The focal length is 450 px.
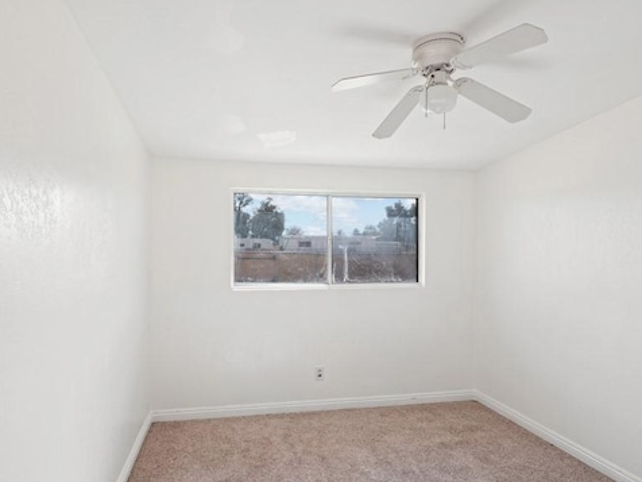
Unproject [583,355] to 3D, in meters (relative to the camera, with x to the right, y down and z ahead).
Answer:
(1.70, 0.75, 2.90)

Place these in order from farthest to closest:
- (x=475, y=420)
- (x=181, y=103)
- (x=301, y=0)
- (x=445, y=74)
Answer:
(x=475, y=420) > (x=181, y=103) > (x=445, y=74) > (x=301, y=0)

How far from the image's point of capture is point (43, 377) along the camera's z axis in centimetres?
143

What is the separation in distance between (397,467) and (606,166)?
227 centimetres

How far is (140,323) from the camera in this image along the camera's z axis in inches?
130

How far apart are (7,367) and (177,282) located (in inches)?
102

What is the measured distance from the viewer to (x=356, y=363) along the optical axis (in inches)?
159

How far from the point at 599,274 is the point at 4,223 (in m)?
3.02

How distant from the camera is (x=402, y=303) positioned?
414 cm

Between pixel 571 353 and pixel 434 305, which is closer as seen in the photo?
pixel 571 353

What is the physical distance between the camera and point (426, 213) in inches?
165

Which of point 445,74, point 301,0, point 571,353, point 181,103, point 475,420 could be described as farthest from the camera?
point 475,420

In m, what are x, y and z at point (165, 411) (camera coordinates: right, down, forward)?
(-1.27, 1.39, 3.70)

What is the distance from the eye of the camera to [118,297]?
8.29 ft

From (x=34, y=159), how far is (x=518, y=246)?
10.9 ft

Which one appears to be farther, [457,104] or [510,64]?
[457,104]

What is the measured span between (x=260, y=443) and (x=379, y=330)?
1.44 m

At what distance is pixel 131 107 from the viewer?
259cm

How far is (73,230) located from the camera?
175 cm

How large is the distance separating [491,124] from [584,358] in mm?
1624

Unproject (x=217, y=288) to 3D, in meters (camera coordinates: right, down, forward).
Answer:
(-0.87, 0.40, 3.83)

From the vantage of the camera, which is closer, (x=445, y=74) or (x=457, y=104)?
(x=445, y=74)

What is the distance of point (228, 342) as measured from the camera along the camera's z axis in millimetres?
3826
